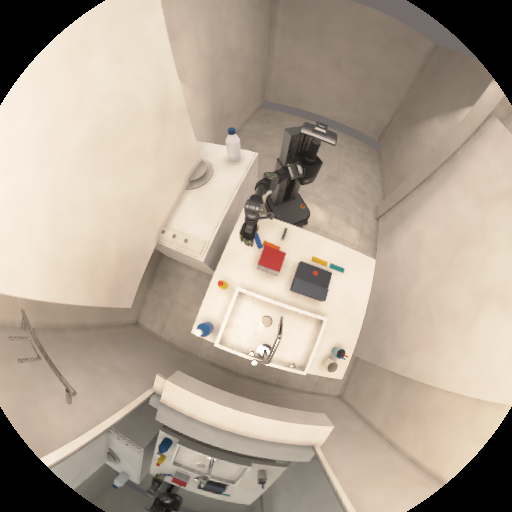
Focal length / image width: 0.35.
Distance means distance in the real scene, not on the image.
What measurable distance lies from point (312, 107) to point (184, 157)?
3.27 m

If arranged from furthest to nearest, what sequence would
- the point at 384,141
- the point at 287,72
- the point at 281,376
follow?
1. the point at 384,141
2. the point at 287,72
3. the point at 281,376

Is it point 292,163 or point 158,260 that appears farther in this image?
point 158,260

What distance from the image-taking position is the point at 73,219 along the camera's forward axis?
0.40 metres

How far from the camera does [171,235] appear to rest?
3.350 feet

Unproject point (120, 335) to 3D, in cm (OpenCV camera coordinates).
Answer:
(-123.1, 72.2, 118.5)

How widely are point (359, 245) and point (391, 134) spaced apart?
2.35 m

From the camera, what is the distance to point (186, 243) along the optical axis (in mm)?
1009

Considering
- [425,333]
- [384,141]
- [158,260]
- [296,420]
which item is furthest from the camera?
[384,141]

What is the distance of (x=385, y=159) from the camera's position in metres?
2.23

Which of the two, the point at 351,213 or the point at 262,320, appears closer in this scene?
the point at 262,320

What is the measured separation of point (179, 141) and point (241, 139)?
1.96 meters

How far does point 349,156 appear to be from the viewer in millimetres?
2368

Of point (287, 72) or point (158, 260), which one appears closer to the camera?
point (158, 260)

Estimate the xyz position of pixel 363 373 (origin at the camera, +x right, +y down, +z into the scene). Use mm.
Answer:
(1123, 1227, 1348)

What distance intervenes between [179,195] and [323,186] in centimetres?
186.3

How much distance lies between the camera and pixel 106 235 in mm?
596

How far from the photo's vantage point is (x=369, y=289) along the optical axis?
96.2 centimetres

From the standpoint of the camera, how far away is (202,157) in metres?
1.20

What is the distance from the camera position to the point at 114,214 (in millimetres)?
605

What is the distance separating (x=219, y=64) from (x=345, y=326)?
8.728 ft

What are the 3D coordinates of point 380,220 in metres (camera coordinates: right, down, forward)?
(1.669, -0.476, 1.966)

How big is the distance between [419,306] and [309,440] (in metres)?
1.21
